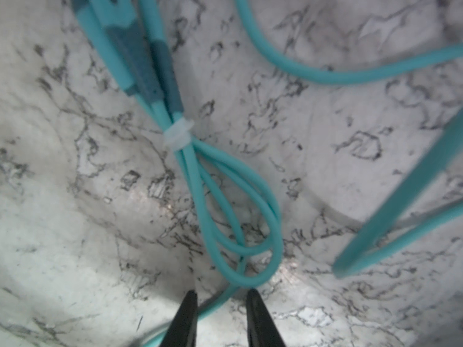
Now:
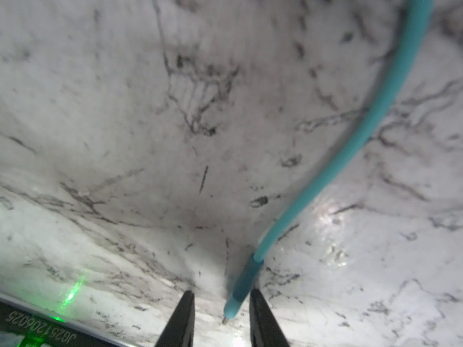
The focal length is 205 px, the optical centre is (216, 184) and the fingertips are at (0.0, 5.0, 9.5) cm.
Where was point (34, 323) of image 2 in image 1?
out of view
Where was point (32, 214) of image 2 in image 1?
[0, 338]
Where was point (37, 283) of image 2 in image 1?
out of view
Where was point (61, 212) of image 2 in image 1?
[26, 338]
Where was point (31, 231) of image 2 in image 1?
out of view
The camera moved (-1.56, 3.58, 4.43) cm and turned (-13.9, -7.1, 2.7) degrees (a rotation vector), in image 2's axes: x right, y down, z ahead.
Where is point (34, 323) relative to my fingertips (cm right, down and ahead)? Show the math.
In image 1: out of view, so can't triangulate
Depth ≈ 13.1 cm
Right of the camera ≈ -11.7 cm
Down from the camera ≈ 8.3 cm
Offset = (right, down, depth) - fingertips = (-11.7, 8.3, 13.1) - (0.0, 5.0, 9.5) = (-11.7, 3.3, 3.6) cm
Is that point where the fingertips would close? no
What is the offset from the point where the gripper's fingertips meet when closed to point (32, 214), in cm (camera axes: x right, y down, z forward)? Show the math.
In image 1: (0, 338)
Lens distortion: small, but non-square pixels can throw off triangulation
Depth ≈ 8.1 cm
Right of the camera = (x - centre x) · depth / focal length = (32 - 216) · 8.1 / 205 = -7.3 cm
Down from the camera = (y - centre y) · depth / focal length = (214 - 184) · 8.1 / 205 = 1.2 cm
Offset = (right, down, depth) - fingertips = (-7.3, 1.2, 8.1) - (0.0, 5.0, 9.5) = (-7.3, -3.8, -1.4) cm
Is that point where the fingertips would close? no
